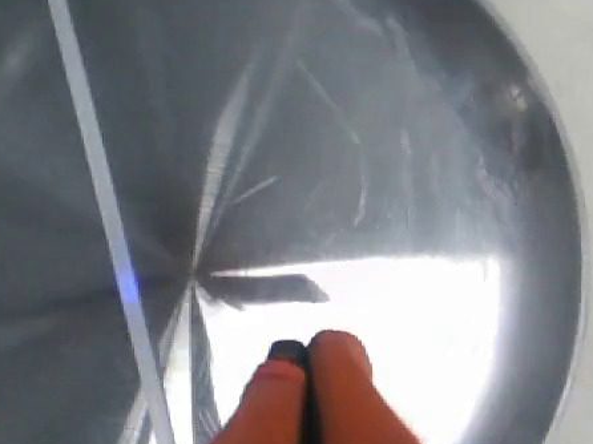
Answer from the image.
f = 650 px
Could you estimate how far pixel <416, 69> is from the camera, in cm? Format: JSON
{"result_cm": 22.4}
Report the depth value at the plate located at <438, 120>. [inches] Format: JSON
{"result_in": 8.9}
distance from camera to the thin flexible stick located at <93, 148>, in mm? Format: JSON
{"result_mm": 205}
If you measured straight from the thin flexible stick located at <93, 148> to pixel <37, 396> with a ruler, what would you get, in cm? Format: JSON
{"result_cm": 7.8}
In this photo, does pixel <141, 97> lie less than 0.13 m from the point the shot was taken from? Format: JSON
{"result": false}
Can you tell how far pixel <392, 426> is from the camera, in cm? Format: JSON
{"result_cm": 8.7}
